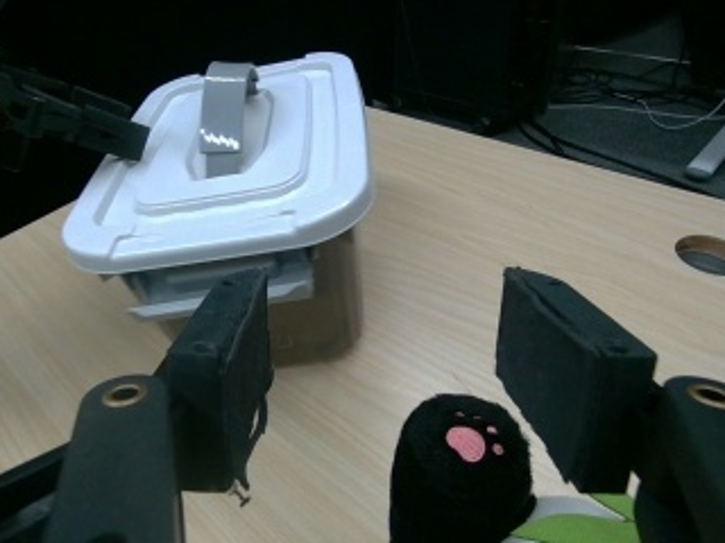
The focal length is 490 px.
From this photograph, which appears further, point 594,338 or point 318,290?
point 318,290

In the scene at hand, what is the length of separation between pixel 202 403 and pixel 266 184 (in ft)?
0.710

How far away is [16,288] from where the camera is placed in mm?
422

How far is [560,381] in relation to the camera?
8.0 cm

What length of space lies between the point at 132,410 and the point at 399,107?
1.956m

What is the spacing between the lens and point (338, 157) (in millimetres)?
287

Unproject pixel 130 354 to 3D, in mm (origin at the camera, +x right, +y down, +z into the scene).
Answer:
(-173, 61, 357)

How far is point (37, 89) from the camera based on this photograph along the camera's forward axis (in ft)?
0.977

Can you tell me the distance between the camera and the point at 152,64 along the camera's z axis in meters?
1.220

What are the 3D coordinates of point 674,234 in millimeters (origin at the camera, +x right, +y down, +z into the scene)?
(259, -31, 419)

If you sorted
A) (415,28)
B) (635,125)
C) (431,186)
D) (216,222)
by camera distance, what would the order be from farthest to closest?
(635,125)
(415,28)
(431,186)
(216,222)

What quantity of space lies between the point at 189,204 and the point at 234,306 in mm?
202

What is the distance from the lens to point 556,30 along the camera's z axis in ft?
5.289

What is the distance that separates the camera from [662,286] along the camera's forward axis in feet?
1.231

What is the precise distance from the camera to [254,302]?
0.086 m

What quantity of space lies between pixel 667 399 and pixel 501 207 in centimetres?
41.4

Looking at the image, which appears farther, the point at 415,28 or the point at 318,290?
the point at 415,28
